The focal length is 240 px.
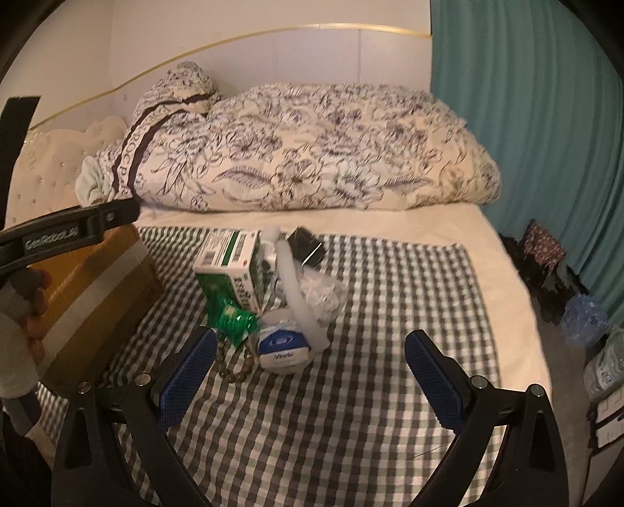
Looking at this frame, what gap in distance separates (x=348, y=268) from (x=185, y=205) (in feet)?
1.375

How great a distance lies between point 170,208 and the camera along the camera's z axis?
59.8cm

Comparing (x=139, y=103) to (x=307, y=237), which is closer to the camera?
(x=307, y=237)

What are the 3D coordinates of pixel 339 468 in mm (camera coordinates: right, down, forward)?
(28, 206, 173)

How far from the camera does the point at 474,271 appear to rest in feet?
1.143

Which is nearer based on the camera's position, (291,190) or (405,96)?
(291,190)

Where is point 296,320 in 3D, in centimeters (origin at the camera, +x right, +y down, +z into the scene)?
(-1.7, 6.8, 27.3)

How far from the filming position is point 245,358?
28.0 centimetres

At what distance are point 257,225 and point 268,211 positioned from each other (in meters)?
0.056

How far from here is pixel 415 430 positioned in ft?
0.634

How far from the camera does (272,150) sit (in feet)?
1.603

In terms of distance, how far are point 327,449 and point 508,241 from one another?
1741 mm

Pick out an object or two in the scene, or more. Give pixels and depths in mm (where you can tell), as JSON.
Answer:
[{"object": "clear crumpled plastic wrapper", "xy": [324, 293]}, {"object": "white tube", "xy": [296, 289], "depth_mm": 290}, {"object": "round white-and-blue tub", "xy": [283, 345], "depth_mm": 243}]

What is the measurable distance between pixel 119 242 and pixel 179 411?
30.1cm

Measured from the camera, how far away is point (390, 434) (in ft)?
0.643

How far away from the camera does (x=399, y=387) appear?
0.234 m

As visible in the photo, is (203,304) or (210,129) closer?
(203,304)

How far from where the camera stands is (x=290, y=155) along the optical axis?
1.589 ft
